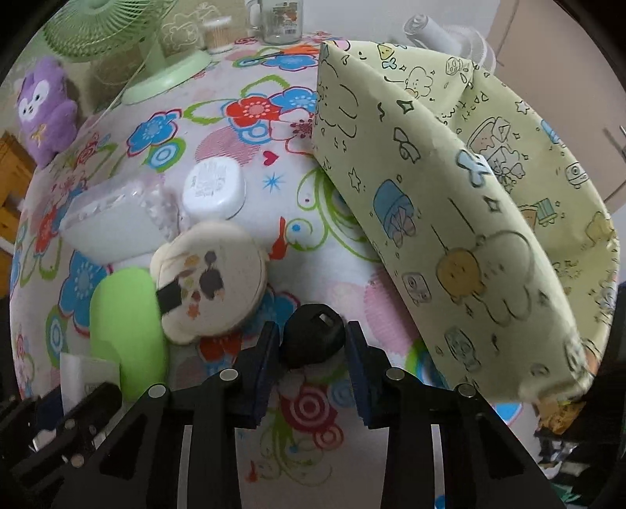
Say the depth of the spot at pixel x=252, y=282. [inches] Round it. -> 5 inches
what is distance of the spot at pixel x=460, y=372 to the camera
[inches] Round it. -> 4 inches
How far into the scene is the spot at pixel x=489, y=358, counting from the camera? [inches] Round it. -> 3 inches
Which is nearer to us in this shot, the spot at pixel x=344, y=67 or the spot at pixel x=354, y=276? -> the spot at pixel x=344, y=67
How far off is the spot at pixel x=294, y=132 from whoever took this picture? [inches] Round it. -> 8 inches
